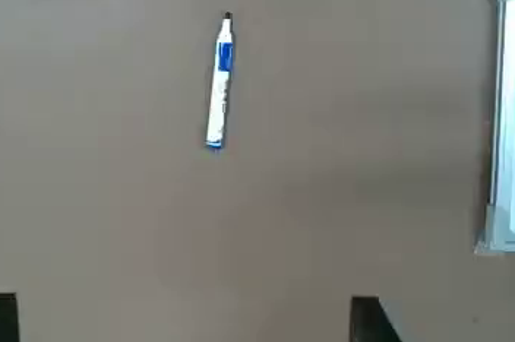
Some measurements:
> How far off is the marker at (226, 43) from the hand's fingertips? Tell me briefly.
Roughly 16.8 inches.
